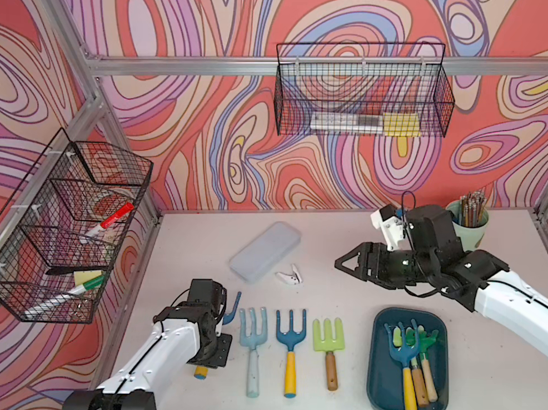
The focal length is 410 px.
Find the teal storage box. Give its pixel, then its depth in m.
(385, 391), 0.870 m
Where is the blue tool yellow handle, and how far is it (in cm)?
(404, 353), 92.6 cm
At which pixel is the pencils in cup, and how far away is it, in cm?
(472, 204), 99.5 cm
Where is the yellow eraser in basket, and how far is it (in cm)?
(403, 120), 92.6 cm
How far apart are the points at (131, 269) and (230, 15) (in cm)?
71.3
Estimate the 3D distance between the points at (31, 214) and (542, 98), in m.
1.13
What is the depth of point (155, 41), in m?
0.89
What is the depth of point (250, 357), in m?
0.92
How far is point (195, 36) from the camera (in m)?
0.89
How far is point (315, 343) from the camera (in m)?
0.96
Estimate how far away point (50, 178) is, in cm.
76.3
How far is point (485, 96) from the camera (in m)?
1.00
